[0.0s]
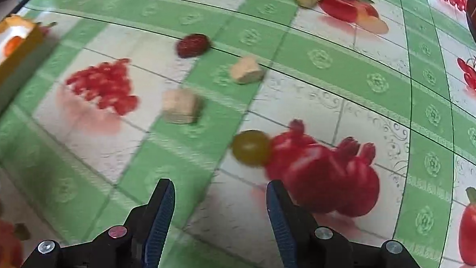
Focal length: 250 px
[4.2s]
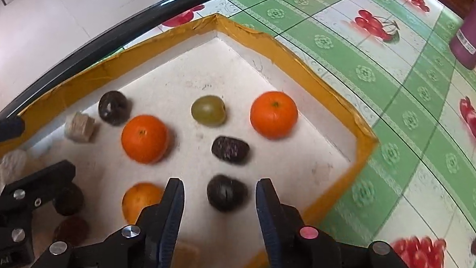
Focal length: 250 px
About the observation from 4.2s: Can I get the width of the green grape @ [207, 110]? I'd say 2.7cm.
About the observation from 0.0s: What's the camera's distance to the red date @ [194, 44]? It's 20.0cm away.
